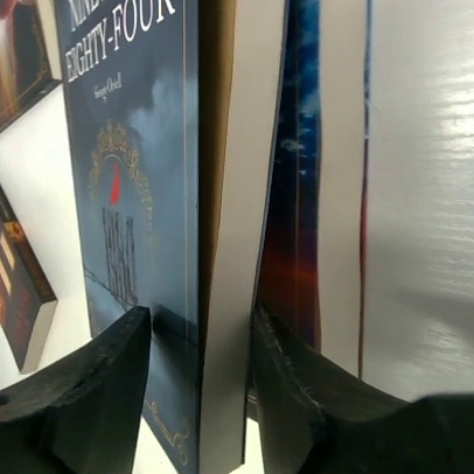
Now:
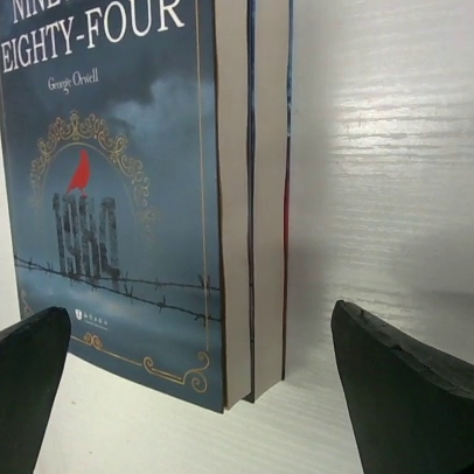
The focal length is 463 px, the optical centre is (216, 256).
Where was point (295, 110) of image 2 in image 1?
[375, 108]
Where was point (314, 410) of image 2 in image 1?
hidden
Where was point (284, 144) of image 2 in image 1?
[360, 148]
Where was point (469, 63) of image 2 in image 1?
out of view
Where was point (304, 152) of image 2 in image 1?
[384, 157]
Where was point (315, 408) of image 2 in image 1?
hidden
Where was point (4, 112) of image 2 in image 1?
[70, 122]
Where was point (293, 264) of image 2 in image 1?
[371, 288]
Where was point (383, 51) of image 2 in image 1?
out of view
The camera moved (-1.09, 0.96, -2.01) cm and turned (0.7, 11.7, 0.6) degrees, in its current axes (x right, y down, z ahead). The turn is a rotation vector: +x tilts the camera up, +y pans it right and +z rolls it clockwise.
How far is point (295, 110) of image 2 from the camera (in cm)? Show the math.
Same point in image 1: (375, 108)
Lens distortion: small
Corrected for the turn = (375, 108) rotated by (-0.7, -11.7, -0.6) degrees = (273, 120)
Parallax in x = 273 - 295 = -22 px
Pixels from centre = 273 - 216 = 57 px
Depth = (focal length × move right - pixels from centre × move ahead) / parallax = (463 × (-1.09) - 57 × (-2.01)) / (-22) = (-504.67 - (-114.57)) / (-22) = -390.1 / (-22) = 17.7 cm
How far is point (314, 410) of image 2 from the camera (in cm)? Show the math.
Same point in image 1: hidden, so can't triangulate
Estimated depth ≈ 19.5 cm
